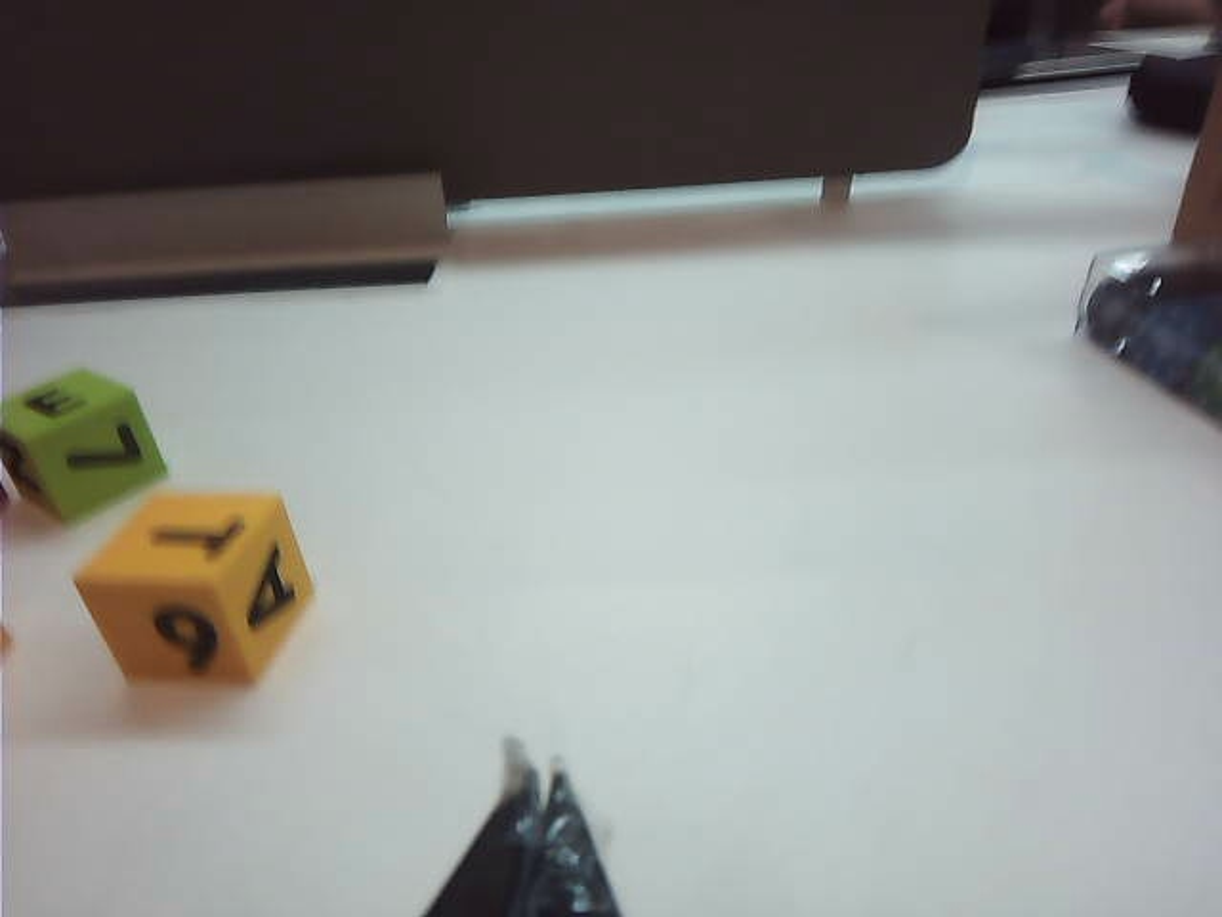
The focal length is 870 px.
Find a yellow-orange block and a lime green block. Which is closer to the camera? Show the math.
Yellow-orange block: pixel (197, 591), depth ~ 28.5 cm
Lime green block: pixel (79, 444), depth ~ 39.5 cm
Comparison: 28.5 < 39.5
Closer to the camera: yellow-orange block
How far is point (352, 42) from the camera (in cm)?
65.5
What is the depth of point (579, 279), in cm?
62.3
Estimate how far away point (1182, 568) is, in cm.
32.8
